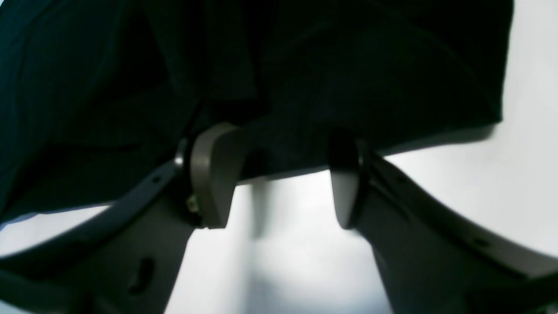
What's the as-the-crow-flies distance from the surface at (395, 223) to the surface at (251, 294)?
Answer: Somewhere around 10.4 cm.
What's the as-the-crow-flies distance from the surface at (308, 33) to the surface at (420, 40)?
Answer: Somewhere around 6.2 cm.
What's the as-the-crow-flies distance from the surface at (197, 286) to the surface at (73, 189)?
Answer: Somewhere around 15.4 cm.
